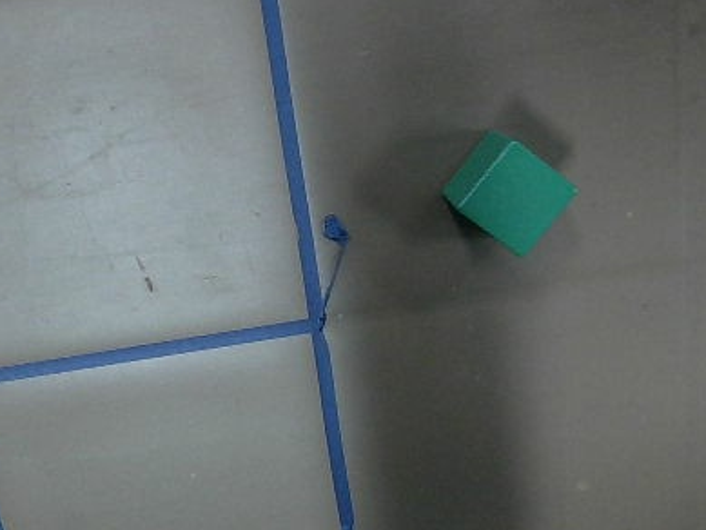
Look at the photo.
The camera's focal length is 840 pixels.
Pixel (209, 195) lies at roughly 20.1 inches from the camera.
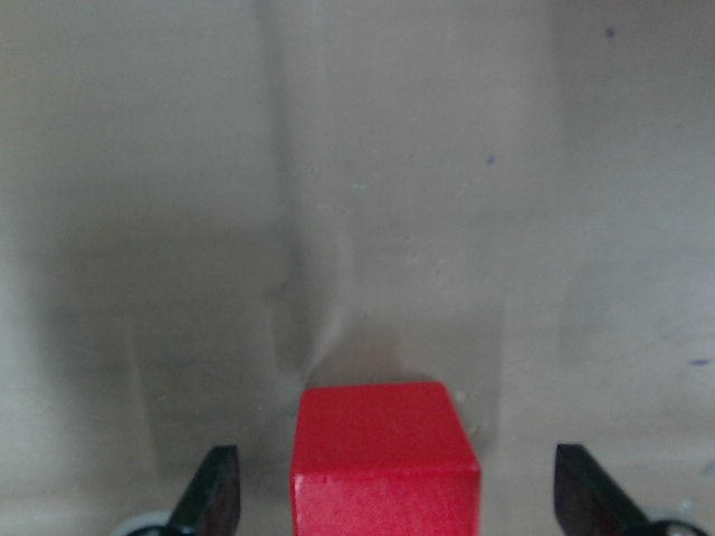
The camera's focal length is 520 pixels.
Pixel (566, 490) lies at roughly 5.4 inches from the camera.
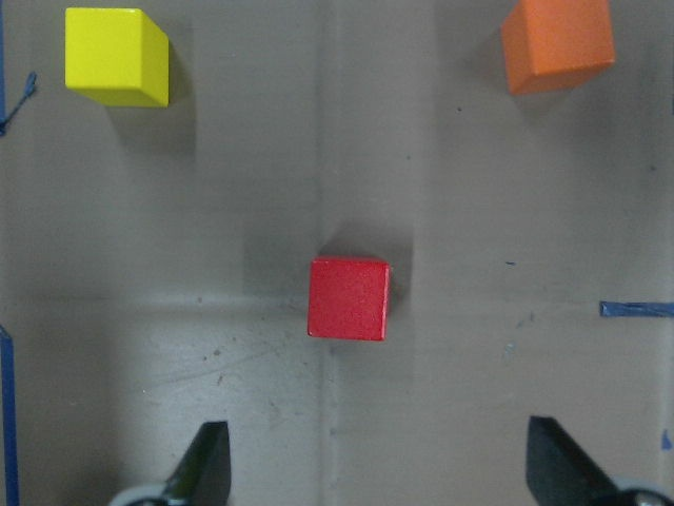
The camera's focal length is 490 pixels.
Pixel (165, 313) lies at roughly 13.4 inches from the camera.
